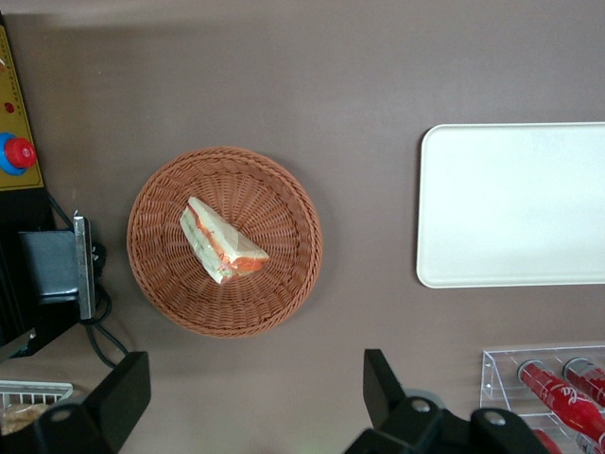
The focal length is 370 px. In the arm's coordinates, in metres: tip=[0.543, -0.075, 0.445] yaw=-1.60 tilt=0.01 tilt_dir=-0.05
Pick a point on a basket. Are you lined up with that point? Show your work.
Basket: pixel (283, 180)
Spot straight below the gripper: (296, 223)
Offset right in the image ~ -0.017 m
Offset up in the image ~ 0.069 m
Image right, in the arm's axes = (cos(yaw), sin(yaw)) = (cos(-1.60), sin(-1.60)) = (-0.029, -1.000)
Image up, in the arm's axes = (-sin(yaw), cos(yaw)) = (1.000, -0.029)
Move = offset right * image right + offset up * image up = -0.017 * (-0.029, -1.000) + 0.069 * (1.000, -0.029) = (0.069, 0.015) m
New position = tip + move = (0.543, -0.075) + (0.069, 0.015) = (0.612, -0.060) m
Length of the move = sqrt(0.069**2 + 0.015**2) = 0.071 m
Lined up (within 0.02 m)? 0.071 >= 0.02, so no
